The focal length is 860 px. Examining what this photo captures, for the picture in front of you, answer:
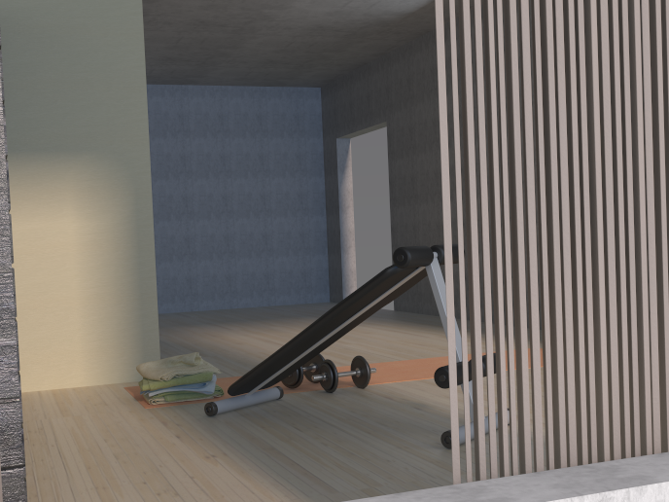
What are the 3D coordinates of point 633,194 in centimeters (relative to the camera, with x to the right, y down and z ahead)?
(69, -13, 205)

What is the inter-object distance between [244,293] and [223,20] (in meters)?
4.05

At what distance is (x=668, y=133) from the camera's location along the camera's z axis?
2.06 meters

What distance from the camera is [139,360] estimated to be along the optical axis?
507 cm

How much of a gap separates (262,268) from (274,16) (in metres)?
4.02

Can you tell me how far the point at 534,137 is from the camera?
6969mm

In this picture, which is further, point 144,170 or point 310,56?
point 310,56

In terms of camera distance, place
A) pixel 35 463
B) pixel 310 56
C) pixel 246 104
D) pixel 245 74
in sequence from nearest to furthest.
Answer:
pixel 35 463 < pixel 310 56 < pixel 245 74 < pixel 246 104

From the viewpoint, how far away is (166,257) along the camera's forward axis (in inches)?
410

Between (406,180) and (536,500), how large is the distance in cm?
747

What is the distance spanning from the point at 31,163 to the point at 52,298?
77 centimetres

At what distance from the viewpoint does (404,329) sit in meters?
7.45

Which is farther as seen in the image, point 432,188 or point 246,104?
point 246,104

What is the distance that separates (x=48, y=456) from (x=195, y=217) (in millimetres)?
7408

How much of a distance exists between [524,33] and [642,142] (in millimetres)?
384

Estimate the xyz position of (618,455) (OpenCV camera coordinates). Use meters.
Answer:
(0.65, 0.47, 1.99)

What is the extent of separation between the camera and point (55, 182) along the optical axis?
4.90 m

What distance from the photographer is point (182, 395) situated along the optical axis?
4.32 m

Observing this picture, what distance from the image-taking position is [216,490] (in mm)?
2726

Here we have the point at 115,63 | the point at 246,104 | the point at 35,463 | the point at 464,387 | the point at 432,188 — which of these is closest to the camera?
the point at 464,387

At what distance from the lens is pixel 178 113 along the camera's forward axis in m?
10.5

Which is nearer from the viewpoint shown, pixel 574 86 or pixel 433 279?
pixel 574 86

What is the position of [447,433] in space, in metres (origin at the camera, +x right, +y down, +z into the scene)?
(0.41, 0.67, 3.17)
